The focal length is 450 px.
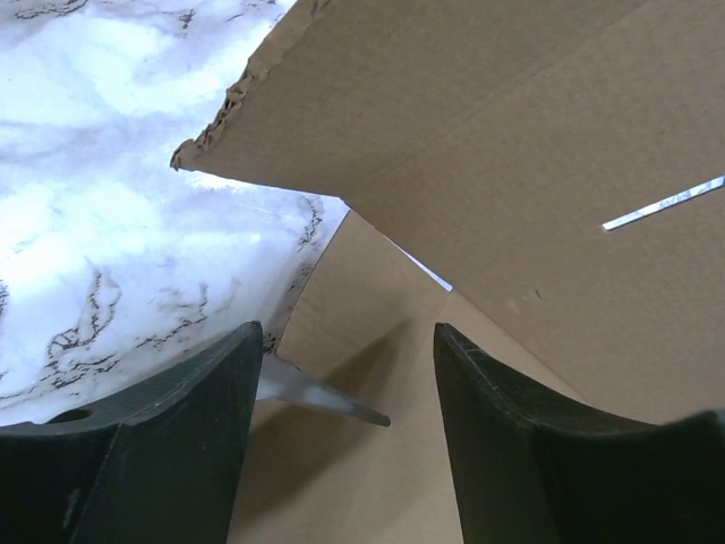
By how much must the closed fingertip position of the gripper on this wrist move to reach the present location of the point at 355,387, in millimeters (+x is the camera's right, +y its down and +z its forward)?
(2, 25, 28)

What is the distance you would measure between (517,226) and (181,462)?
0.409 ft

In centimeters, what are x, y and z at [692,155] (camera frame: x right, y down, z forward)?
(8.9, -3.3, 11.9)

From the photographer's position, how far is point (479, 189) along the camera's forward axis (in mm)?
143

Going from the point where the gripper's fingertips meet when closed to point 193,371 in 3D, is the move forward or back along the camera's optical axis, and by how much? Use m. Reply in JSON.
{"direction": "back", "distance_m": 0.050}

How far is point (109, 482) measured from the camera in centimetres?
6.2

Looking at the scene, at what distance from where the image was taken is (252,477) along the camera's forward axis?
155 millimetres

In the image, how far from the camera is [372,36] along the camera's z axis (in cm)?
8.3

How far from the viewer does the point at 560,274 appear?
6.71 inches

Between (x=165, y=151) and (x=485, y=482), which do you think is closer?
(x=485, y=482)

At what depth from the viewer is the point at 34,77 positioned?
129 mm

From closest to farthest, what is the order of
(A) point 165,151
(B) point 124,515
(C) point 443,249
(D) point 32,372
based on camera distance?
(B) point 124,515 < (D) point 32,372 < (A) point 165,151 < (C) point 443,249

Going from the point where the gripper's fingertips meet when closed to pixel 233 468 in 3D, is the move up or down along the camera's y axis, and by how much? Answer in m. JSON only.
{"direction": "down", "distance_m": 0.032}

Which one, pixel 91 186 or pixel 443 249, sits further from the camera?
pixel 443 249

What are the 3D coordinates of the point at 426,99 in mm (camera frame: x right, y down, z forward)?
(15, -44, 109)

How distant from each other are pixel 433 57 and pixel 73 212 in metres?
0.11

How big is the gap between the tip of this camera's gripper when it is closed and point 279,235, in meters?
0.05

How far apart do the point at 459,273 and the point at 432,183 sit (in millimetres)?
54

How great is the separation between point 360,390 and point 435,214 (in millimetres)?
75

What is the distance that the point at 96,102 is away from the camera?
0.14 meters

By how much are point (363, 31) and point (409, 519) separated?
18.5 centimetres

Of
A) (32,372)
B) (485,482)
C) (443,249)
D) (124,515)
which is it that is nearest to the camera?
(124,515)

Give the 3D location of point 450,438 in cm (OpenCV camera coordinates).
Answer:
(2.4, 4.5, 12.3)

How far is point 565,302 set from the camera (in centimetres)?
18.2

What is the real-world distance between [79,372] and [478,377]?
116mm

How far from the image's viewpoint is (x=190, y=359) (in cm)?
10.7

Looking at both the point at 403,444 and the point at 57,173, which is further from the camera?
the point at 403,444
